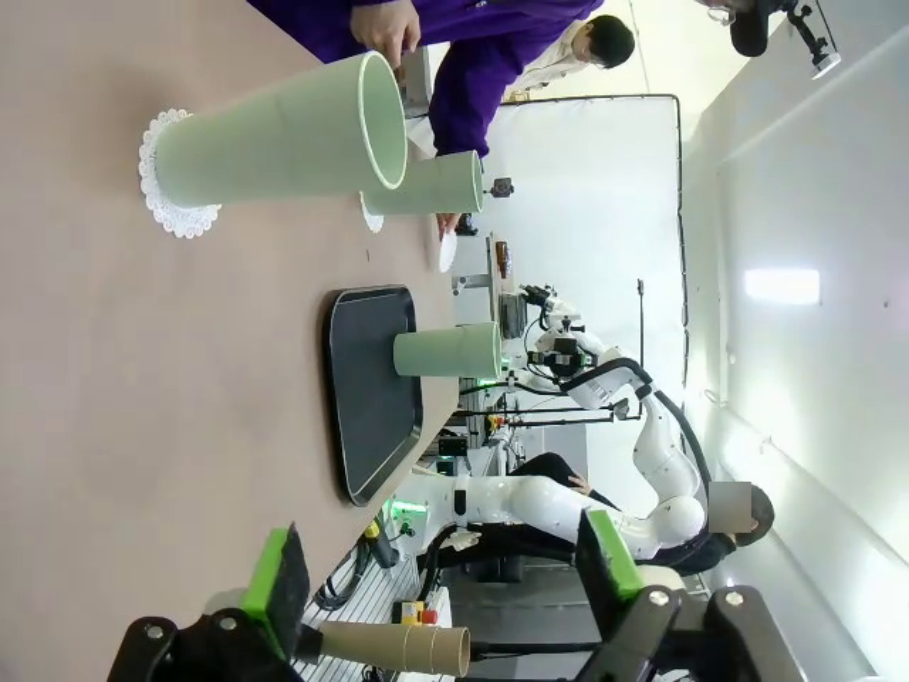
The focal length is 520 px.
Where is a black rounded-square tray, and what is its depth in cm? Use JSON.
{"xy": [374, 404], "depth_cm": 69.8}
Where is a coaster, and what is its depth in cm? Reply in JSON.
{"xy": [188, 223], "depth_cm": 33.2}
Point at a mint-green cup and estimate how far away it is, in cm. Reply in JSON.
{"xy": [320, 134], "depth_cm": 25.8}
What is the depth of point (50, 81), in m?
0.195
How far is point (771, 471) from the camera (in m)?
2.879
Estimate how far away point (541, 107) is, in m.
3.403
